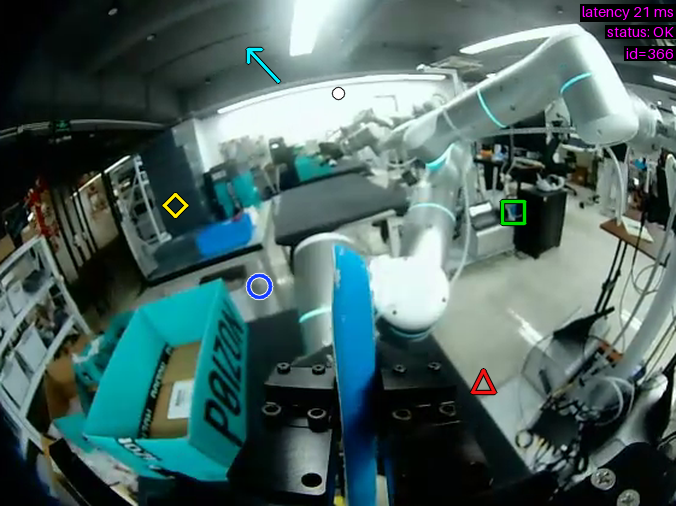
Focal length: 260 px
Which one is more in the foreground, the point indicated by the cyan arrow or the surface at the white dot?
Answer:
the point indicated by the cyan arrow
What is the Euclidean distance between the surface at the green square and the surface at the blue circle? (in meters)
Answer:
2.08 m
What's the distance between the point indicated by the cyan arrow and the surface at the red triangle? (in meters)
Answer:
5.06 m
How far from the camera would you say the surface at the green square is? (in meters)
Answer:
1.76 m
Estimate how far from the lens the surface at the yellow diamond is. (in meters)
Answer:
1.41 m
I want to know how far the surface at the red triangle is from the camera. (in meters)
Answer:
0.97 m
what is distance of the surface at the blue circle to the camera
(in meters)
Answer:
1.66 m
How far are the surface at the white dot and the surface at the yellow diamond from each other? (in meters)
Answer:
4.40 m
